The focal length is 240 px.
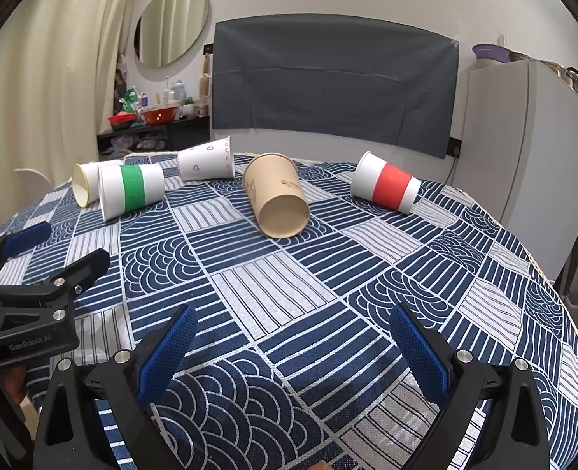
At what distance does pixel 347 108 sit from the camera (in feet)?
2.960

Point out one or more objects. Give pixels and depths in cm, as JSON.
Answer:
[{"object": "tablecloth", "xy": [275, 291], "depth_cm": 17.5}]

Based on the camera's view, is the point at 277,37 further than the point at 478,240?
Yes

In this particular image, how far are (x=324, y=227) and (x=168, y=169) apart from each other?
1.178 feet

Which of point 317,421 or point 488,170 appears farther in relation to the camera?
point 488,170

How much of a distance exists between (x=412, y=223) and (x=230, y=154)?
28.2 cm

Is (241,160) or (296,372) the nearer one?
(296,372)

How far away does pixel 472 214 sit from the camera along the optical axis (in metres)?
0.325

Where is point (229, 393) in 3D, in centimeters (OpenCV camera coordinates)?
(-3.2, 8.4, 10.4)

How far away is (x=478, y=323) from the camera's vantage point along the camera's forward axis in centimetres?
14.3

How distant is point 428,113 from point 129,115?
4.842ft

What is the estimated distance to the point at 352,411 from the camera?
0.097 metres

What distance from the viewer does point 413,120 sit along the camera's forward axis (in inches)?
33.46

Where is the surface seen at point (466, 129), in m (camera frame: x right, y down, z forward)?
(0.788, -0.475, 0.772)

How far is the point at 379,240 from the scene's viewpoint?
250 millimetres

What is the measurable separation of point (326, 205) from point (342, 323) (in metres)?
0.193

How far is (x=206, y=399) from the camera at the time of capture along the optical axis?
0.323ft

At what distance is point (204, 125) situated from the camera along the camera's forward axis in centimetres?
106.8
